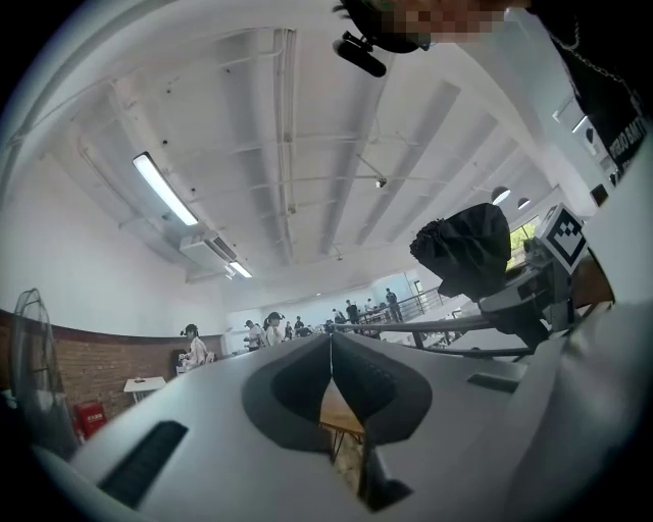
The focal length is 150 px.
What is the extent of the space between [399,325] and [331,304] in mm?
4737

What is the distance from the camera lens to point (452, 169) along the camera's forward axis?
2828 mm

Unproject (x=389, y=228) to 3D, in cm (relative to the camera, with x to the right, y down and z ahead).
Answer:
(213.3, -109.1, 506.4)

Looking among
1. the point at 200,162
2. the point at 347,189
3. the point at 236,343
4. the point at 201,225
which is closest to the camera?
the point at 200,162

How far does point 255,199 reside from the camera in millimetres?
2315

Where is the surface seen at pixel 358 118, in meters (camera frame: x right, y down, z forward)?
(0.420, -1.922, 1.627)

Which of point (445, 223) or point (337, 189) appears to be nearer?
point (445, 223)

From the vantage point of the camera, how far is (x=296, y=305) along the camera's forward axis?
18.786 ft

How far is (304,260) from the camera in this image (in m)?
5.081

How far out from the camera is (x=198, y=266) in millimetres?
3146

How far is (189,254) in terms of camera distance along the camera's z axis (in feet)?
6.831

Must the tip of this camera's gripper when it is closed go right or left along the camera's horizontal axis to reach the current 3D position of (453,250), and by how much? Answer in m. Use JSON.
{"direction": "right", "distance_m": 0.182}

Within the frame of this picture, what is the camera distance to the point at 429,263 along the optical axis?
24.3cm

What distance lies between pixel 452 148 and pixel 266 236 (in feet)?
14.640

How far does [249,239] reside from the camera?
3.211 metres

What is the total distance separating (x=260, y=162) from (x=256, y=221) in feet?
4.142

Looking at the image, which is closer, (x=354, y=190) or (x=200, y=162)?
(x=200, y=162)

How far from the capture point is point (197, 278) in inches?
123.69

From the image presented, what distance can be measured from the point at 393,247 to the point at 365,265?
140.2cm

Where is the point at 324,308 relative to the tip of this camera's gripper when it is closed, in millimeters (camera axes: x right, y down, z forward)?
(-110, 1824, 5721)

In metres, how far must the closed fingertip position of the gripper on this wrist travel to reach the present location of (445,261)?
0.206

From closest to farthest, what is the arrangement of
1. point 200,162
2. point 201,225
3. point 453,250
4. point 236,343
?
point 453,250
point 200,162
point 201,225
point 236,343

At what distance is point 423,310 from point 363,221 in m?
4.502

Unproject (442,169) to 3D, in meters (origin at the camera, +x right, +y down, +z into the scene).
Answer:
(2.686, -2.129, 2.806)

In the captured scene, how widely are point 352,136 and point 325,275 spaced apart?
13.122 feet

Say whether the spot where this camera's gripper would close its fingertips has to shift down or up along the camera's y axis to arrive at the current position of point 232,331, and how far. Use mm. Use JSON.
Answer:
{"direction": "down", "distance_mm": 2273}
